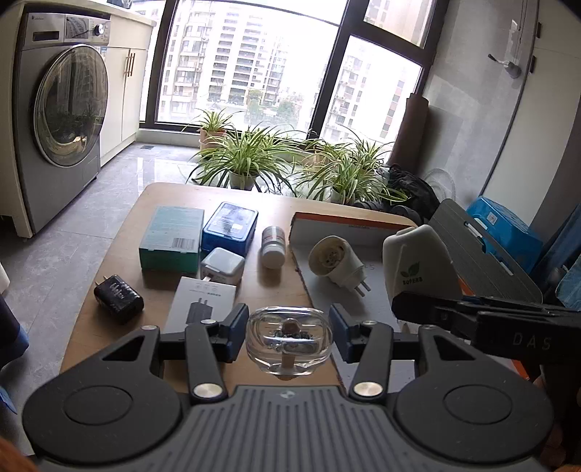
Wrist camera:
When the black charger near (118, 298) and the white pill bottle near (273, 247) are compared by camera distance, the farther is the white pill bottle.
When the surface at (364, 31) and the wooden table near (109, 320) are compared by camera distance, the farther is the surface at (364, 31).
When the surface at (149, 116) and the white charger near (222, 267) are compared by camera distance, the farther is the surface at (149, 116).
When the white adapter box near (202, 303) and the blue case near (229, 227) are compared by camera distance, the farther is the blue case.
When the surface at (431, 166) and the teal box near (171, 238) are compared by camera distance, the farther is the surface at (431, 166).
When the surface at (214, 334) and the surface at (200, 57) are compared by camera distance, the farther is the surface at (200, 57).
